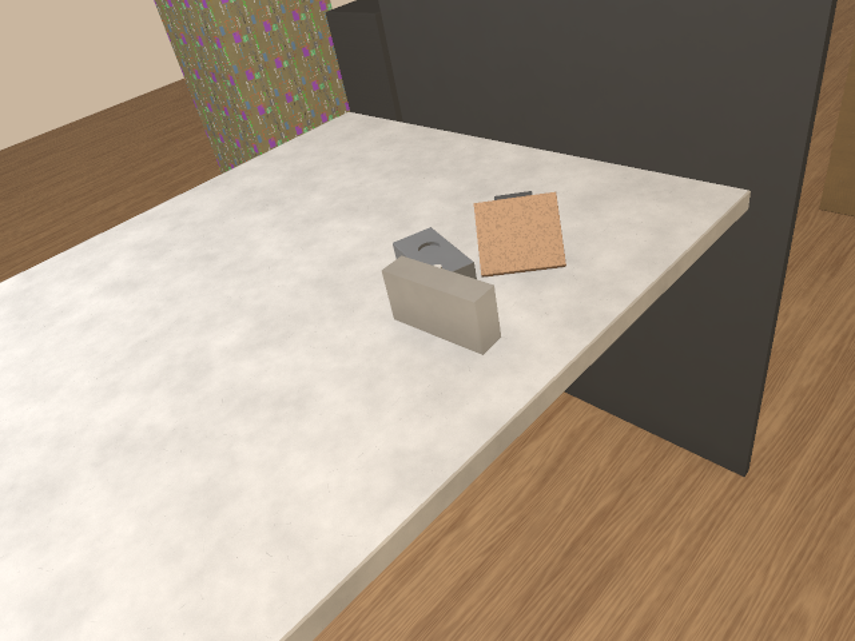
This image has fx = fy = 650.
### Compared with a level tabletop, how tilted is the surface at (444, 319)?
Approximately 90 degrees

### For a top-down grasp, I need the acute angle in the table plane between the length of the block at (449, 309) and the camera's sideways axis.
Approximately 41 degrees

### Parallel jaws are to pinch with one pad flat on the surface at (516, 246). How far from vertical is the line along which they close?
Approximately 40 degrees

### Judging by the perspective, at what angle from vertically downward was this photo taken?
Approximately 53 degrees

